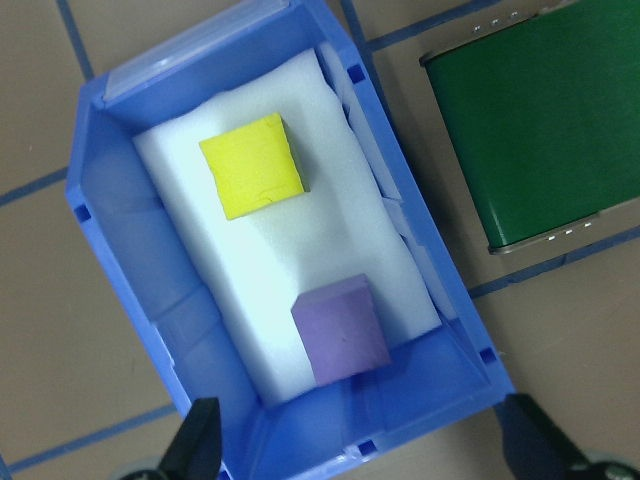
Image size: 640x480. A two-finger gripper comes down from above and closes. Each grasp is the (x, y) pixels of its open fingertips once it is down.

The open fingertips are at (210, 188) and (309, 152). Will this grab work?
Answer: Yes

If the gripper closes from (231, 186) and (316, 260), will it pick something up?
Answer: No

